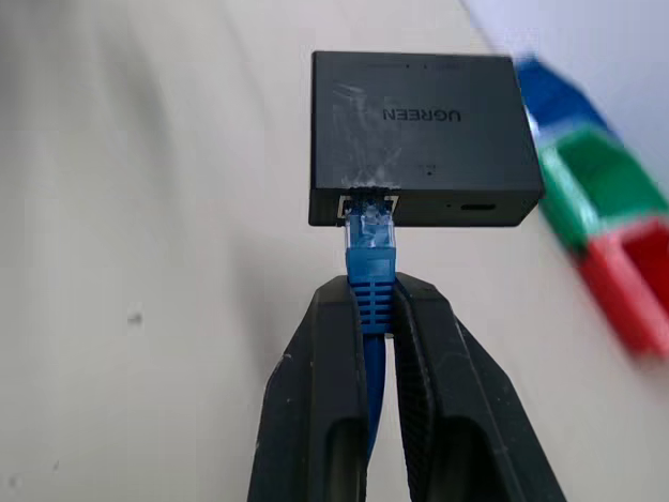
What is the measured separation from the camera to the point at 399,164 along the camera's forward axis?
9.5 cm

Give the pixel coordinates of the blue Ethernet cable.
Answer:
[370,262]

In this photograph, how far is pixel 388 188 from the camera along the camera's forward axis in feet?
0.303

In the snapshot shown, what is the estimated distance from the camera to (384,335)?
0.093m

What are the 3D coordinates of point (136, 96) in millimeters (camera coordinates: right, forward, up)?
(-101, 213, 79)

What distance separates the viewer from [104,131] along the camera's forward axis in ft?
0.629

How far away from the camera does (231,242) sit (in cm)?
19.6

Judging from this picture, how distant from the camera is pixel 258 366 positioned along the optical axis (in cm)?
17.2

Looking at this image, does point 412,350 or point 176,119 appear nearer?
point 412,350

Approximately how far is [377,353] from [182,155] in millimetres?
159

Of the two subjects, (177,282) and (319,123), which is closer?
(319,123)

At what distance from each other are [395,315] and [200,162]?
0.521ft

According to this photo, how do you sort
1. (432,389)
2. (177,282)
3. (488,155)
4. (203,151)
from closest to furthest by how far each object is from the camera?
(432,389)
(488,155)
(177,282)
(203,151)

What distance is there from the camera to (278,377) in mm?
67

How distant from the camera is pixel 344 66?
10.5 centimetres

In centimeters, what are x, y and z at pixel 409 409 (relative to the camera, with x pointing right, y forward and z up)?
(1.3, 7.1, -2.7)

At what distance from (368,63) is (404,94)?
13mm

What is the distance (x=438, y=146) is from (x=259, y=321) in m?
0.116

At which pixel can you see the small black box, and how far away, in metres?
(419,134), 0.098 metres
